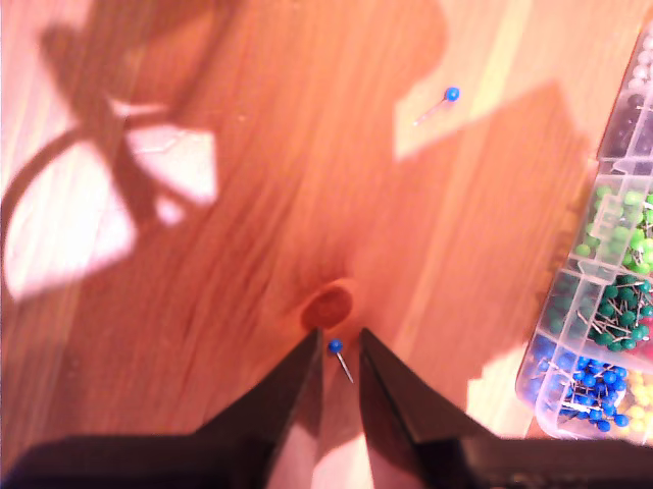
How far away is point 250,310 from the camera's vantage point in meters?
0.130

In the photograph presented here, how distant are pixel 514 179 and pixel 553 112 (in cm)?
2.2

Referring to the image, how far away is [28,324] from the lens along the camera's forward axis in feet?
0.398

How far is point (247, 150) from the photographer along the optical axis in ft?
0.403

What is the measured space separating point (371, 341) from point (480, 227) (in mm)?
48

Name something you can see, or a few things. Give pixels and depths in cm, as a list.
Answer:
- knot (327, 305): 13.3 cm
- table (204, 305): 12.8 cm
- box (603, 305): 13.6 cm

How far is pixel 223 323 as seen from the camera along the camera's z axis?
0.424ft

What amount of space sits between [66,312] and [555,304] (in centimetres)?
13.6

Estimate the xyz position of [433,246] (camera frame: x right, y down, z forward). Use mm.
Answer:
(29, 0, 135)

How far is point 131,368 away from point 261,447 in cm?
7.4

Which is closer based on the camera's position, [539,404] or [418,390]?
[418,390]

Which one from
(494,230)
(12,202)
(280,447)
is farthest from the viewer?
(494,230)

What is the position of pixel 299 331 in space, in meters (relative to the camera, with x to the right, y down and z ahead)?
(-0.010, 0.024, 0.133)

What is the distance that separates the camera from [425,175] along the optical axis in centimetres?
13.1

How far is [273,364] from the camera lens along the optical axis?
0.133m

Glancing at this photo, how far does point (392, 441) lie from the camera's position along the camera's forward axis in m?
0.089

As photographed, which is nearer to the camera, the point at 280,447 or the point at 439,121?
the point at 280,447

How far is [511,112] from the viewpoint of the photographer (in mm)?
132
